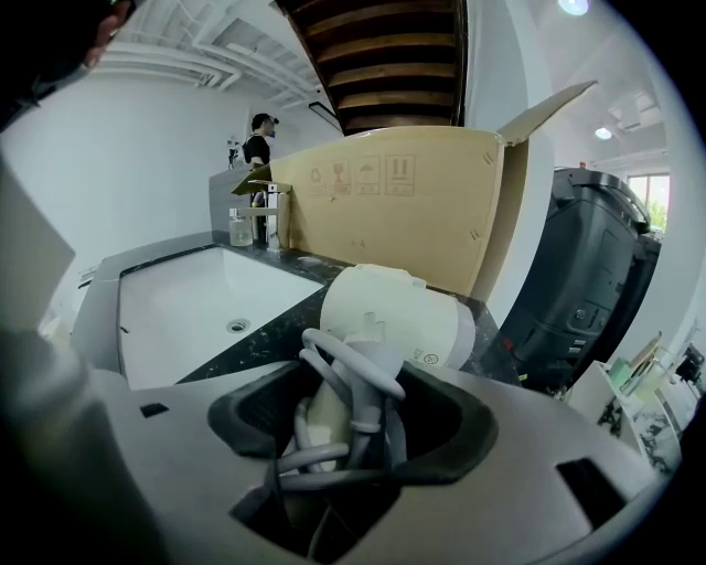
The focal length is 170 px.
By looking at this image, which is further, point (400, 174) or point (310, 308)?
point (400, 174)

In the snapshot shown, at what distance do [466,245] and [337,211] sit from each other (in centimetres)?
25.8

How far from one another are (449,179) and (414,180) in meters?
0.057

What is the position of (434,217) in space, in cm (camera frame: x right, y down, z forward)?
(13.5, -10.3, 25.3)

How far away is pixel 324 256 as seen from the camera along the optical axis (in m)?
0.413

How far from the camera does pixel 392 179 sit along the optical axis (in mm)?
259

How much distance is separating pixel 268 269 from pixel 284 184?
210mm

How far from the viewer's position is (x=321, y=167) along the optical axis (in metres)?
0.311

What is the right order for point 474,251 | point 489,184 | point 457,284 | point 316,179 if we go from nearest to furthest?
point 489,184
point 474,251
point 457,284
point 316,179

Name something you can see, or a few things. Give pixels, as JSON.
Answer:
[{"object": "white plastic hair dryer", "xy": [391, 319]}]

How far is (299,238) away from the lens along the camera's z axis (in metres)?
0.429

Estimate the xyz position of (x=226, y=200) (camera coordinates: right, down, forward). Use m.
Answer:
(-0.674, -0.424, 0.714)

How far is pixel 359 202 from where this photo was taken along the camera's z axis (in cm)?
30.8

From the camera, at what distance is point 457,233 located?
0.797ft

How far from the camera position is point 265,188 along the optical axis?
58.1 cm

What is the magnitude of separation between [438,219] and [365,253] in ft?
0.523

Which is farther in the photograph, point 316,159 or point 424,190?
point 316,159

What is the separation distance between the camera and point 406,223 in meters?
0.281
